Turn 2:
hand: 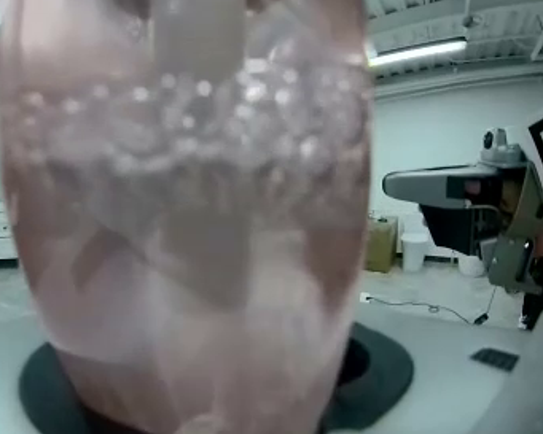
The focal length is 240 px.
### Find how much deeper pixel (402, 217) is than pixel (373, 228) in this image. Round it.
Depth difference is 0.5 m.

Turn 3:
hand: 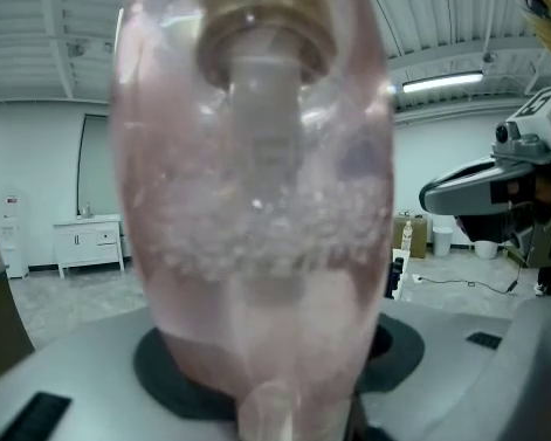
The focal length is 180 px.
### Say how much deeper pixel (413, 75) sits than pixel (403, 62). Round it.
Pixel (413, 75) sits 0.3 m further back.

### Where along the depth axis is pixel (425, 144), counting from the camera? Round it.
Depth: 2.7 m.

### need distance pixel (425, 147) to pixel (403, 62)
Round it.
roughly 1.9 m

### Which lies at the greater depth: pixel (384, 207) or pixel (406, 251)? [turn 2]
Pixel (384, 207), by depth.

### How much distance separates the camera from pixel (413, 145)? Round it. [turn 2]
Pixel (413, 145) sits about 3.5 m away.

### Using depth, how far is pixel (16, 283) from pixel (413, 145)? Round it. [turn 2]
Roughly 5.5 m in a straight line.

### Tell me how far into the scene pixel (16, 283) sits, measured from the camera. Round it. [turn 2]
1.7 m or so.

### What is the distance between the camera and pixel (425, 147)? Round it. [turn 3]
Approximately 2.7 m.

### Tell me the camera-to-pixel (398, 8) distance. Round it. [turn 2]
Its depth is about 1.9 m.

